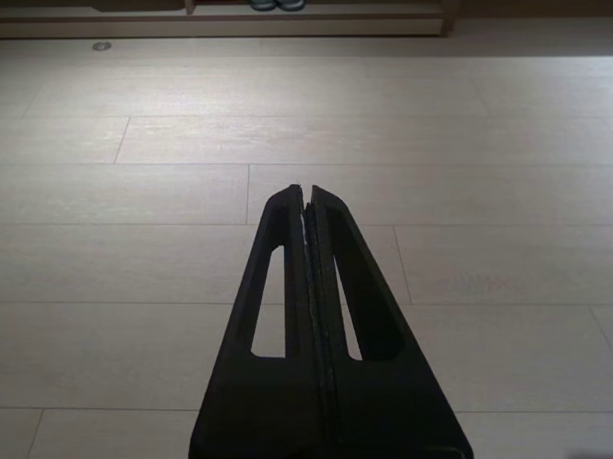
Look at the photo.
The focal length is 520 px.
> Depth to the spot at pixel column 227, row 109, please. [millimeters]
around 1336 mm
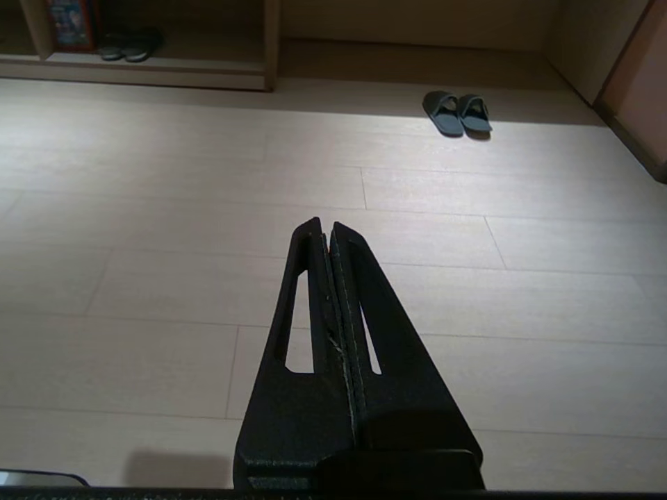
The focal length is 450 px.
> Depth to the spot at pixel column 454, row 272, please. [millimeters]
around 1066 mm
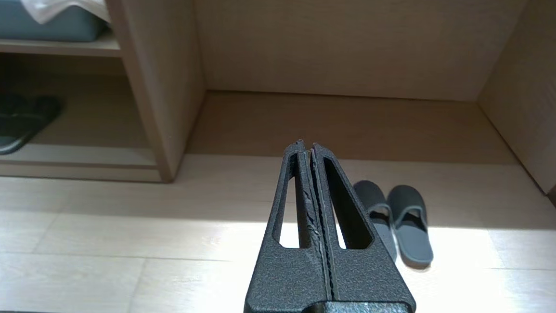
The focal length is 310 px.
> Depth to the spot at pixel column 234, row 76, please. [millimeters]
around 1292 mm
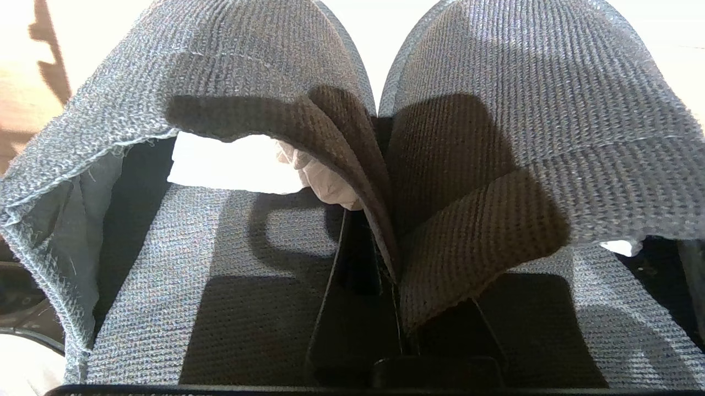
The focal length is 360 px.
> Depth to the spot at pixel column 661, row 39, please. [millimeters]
around 376 mm
